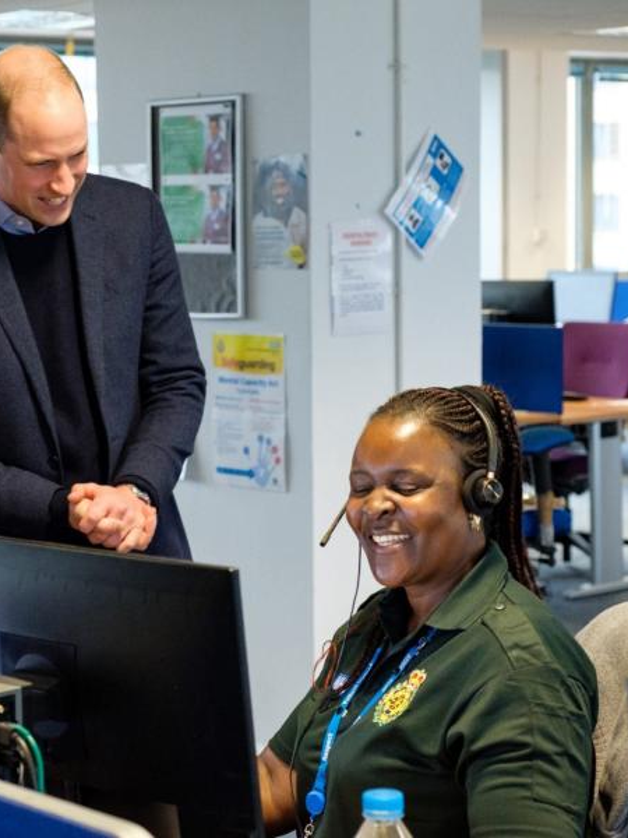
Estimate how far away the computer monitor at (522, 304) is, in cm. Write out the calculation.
Edges: (480, 302), (554, 302)
Actual size ~ 33.3 cm
Apparent size = 554 - 480 = 74 px
Focal length ~ 1650 px
Depth = focal length * actual size / apparent size = 1650 * 33.3 / 74 = 742.5 cm
